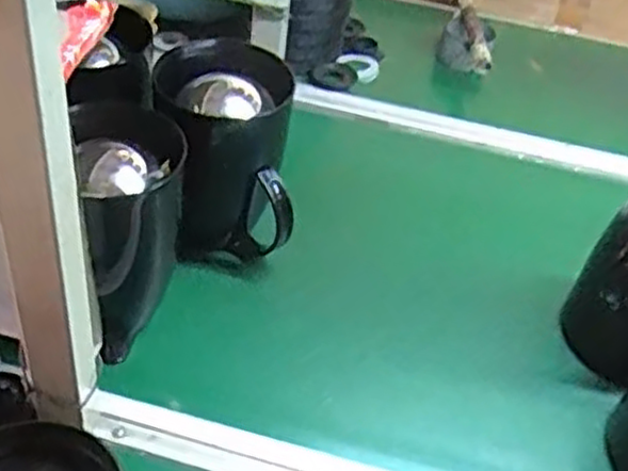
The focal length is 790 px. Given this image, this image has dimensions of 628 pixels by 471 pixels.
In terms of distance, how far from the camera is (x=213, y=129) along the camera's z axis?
27.64 inches

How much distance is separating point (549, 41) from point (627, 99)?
0.525 ft

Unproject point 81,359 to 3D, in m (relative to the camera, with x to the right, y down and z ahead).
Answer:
(-0.172, 0.092, 0.580)

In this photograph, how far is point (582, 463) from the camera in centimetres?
68.0

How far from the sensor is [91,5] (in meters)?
0.466

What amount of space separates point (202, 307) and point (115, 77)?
23.1 cm

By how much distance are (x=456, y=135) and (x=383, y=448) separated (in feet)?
1.656

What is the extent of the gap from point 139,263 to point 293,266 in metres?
0.174

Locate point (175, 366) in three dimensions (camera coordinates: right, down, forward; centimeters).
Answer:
(-12.7, 11.9, 71.7)

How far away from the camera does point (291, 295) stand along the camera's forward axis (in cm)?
77.8

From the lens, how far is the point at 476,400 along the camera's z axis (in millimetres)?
718

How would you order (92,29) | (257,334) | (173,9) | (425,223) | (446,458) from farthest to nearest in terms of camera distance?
1. (173,9)
2. (425,223)
3. (257,334)
4. (446,458)
5. (92,29)

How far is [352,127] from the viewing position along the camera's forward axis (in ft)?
3.266

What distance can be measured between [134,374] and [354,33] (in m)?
0.669

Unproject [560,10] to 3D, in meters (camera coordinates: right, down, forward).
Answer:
(0.508, -0.466, 1.660)

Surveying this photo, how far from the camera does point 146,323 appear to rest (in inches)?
28.78

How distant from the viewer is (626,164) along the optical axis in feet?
3.439

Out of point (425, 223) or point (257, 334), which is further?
point (425, 223)

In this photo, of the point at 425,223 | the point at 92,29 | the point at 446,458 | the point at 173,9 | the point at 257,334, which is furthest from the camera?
the point at 173,9

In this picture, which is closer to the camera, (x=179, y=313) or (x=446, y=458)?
(x=446, y=458)

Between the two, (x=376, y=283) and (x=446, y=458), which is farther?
(x=376, y=283)

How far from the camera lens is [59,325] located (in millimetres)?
548

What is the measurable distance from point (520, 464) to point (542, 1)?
1257mm
